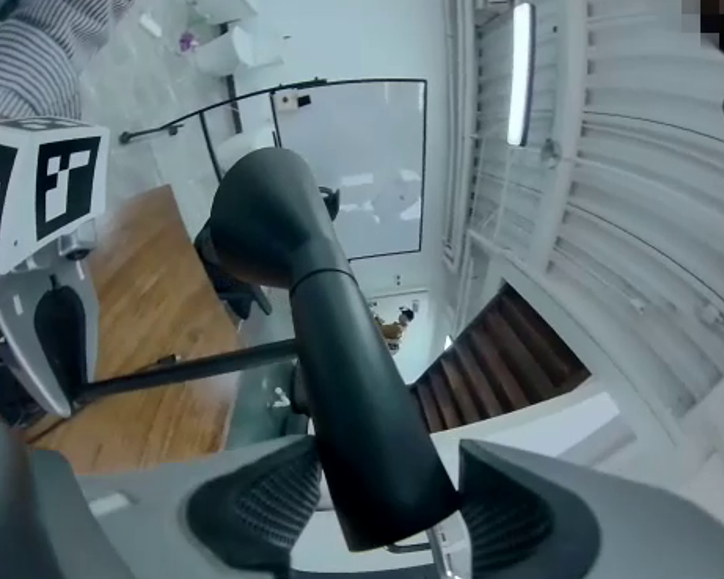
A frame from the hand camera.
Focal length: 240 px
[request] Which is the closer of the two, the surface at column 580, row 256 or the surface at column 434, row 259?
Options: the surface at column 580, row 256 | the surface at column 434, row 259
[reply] the surface at column 580, row 256
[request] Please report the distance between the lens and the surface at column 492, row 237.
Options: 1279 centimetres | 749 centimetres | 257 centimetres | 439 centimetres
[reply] 257 centimetres
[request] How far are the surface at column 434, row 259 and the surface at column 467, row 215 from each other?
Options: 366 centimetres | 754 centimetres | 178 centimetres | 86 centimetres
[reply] 86 centimetres
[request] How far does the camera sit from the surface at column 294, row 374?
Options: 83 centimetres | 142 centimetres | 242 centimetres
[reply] 242 centimetres
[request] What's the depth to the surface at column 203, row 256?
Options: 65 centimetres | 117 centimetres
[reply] 117 centimetres
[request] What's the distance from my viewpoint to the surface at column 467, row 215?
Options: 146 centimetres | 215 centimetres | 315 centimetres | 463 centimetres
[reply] 315 centimetres
